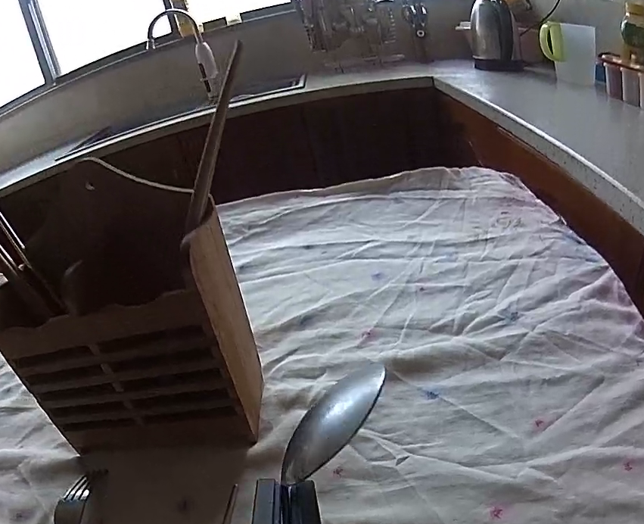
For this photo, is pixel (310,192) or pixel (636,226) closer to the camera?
Pixel (636,226)
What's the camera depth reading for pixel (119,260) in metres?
0.272 m
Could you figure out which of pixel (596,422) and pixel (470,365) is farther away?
Pixel (470,365)
